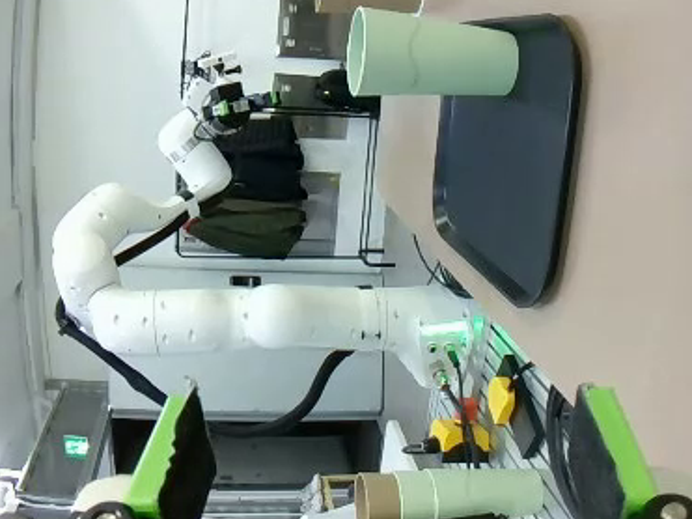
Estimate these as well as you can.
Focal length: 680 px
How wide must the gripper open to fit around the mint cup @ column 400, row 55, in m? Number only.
0.072
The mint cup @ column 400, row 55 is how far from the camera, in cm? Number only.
60.4
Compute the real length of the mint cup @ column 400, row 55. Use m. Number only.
0.167
